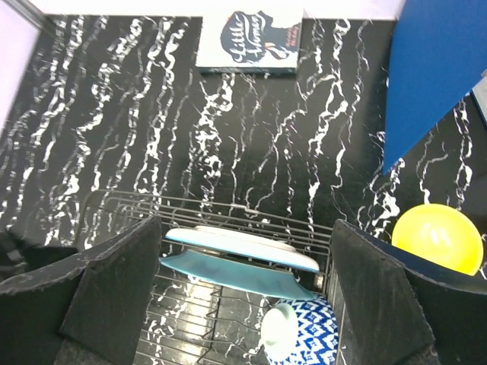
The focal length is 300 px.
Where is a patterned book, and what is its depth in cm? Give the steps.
Location: (257, 41)
Edges: (199, 40), (300, 40)
Size in pixels = 300 - 199 = 101 px
Actual size: about 20.0 cm
Depth = focal length * actual size / size in pixels = 300 * 20.0 / 101 = 59.4 cm
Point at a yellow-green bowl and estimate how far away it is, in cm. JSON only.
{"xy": [434, 232], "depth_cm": 43.5}
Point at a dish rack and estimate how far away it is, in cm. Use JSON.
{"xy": [202, 322], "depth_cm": 49.9}
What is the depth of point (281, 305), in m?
0.397
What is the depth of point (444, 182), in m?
0.472
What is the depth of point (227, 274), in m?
0.315
